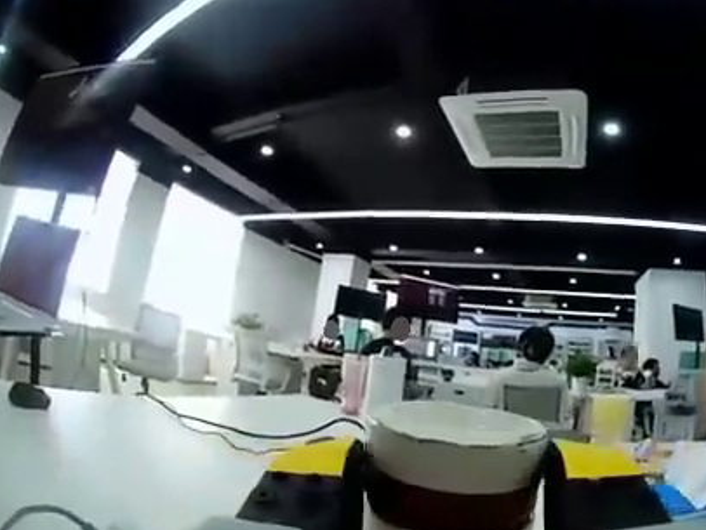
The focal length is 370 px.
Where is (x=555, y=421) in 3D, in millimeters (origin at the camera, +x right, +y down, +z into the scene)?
(1191, 973, 1842)

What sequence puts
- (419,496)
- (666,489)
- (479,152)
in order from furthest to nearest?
(479,152)
(666,489)
(419,496)

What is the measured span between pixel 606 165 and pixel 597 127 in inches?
23.73

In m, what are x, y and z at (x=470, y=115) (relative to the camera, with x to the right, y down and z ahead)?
(0.786, -1.081, 2.369)

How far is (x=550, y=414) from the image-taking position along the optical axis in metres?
1.857

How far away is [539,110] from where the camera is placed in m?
2.084

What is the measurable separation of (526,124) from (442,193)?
2.040 meters

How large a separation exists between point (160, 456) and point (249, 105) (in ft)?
11.542

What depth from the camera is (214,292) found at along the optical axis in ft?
17.426

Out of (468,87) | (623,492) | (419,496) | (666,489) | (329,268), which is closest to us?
(623,492)

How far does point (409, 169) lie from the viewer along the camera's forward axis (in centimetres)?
395.8

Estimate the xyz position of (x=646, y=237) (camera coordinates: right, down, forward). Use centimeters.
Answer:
(387.5, -42.9, 377.3)

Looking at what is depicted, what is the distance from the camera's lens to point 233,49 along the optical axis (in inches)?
102.36

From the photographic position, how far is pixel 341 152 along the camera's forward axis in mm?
3916

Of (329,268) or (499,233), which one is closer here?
(499,233)

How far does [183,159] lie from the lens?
14.722 ft

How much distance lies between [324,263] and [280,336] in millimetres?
1474

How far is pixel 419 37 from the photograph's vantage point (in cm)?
217.2

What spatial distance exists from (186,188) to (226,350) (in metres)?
2.452

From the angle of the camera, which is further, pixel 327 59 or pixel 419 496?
pixel 327 59

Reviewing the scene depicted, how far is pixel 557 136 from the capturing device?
2.280 metres

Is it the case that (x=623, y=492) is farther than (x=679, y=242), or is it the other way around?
(x=679, y=242)

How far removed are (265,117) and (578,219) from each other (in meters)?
3.683
